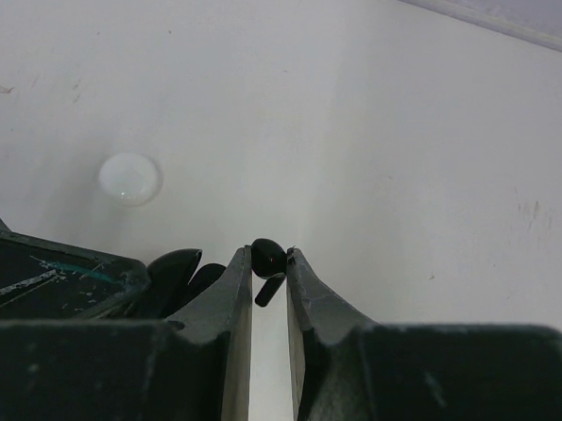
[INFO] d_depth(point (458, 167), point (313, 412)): 33 centimeters.
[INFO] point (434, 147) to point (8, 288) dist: 39 centimeters.
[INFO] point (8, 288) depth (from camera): 13 centimeters.
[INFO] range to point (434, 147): 40 centimeters.
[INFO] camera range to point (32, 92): 35 centimeters.
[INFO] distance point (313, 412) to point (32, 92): 40 centimeters.
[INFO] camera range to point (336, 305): 9 centimeters.
